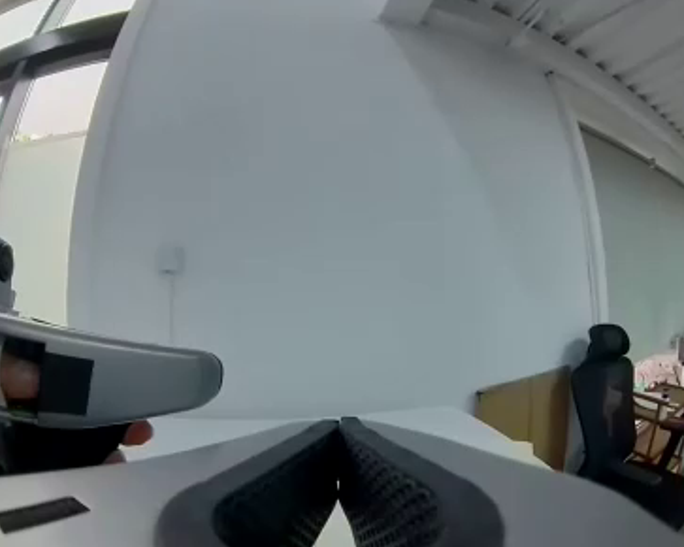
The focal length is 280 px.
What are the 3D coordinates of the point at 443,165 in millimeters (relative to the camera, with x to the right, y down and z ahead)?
(395, -422, 1035)

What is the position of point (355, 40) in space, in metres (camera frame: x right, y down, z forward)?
(0.056, -0.992, 1.017)

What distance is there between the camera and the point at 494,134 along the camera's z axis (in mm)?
1118

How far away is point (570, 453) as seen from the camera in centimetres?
103.1

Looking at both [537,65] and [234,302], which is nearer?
[234,302]

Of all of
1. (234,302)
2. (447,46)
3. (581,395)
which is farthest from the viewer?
(447,46)

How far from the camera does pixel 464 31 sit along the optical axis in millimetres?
1102

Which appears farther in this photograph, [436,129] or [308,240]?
[436,129]

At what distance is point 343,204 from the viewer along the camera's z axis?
930 mm

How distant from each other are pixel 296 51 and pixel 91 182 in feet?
2.946

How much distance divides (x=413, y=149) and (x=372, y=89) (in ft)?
0.973

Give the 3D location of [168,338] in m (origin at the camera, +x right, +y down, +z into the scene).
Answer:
(-0.525, 0.197, 0.776)

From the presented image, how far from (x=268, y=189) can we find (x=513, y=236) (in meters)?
0.976

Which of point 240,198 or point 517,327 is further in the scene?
point 517,327

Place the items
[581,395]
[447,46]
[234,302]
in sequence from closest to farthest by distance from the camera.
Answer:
[234,302]
[581,395]
[447,46]

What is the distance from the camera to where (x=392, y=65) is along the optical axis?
1.041m

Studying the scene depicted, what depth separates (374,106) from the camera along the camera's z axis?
996 mm

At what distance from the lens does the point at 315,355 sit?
86.0 cm

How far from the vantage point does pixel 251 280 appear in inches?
33.30

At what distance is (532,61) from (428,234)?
4.388ft

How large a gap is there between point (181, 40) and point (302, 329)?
4.008ft

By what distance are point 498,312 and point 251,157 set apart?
106.3 cm

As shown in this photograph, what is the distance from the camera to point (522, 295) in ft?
3.486
